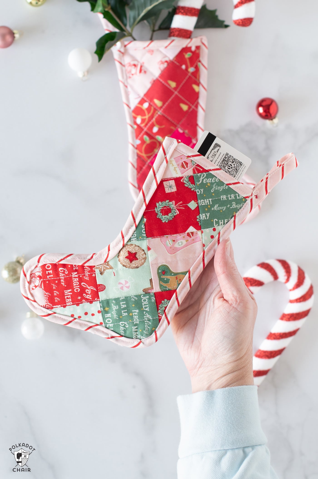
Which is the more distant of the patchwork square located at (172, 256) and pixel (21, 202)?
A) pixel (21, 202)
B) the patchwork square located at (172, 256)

A

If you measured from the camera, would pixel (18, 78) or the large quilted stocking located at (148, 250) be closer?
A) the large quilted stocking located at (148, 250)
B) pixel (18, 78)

A

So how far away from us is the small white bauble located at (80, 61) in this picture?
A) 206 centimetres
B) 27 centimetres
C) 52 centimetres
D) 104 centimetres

C

